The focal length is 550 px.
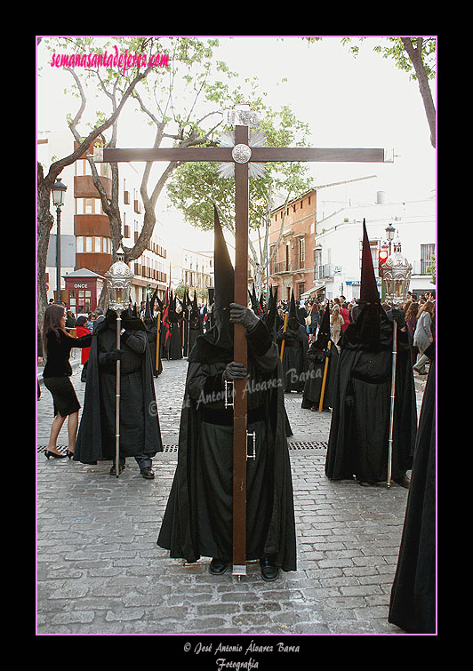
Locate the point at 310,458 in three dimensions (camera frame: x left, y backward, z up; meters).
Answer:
(-1.01, -7.45, -1.67)

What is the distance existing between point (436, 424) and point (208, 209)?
33.6m

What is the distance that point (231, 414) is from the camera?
417 cm

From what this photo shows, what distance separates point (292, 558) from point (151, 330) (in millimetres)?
11299

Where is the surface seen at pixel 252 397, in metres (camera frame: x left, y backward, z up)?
(-0.12, -4.13, -0.47)

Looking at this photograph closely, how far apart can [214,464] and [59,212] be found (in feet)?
46.4

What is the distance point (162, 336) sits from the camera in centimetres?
1902

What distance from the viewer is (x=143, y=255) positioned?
58.1 metres

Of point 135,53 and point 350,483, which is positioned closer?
point 350,483

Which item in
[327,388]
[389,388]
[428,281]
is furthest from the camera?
[428,281]

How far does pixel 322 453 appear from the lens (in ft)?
25.3

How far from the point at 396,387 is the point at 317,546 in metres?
2.68

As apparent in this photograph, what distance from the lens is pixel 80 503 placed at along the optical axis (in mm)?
5648

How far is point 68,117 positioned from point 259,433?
16542 millimetres

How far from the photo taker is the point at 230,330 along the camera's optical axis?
409 centimetres

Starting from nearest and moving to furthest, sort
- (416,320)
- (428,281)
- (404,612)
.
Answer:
(404,612)
(416,320)
(428,281)

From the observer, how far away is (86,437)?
6.67 m

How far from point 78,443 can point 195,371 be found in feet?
10.2

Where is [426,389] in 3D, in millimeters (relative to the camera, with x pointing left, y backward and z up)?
(-1123, -3242, -321)

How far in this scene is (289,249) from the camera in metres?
58.2

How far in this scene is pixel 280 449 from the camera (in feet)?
13.3

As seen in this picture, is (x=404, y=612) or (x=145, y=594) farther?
(x=145, y=594)

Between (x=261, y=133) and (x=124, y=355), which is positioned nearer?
(x=261, y=133)
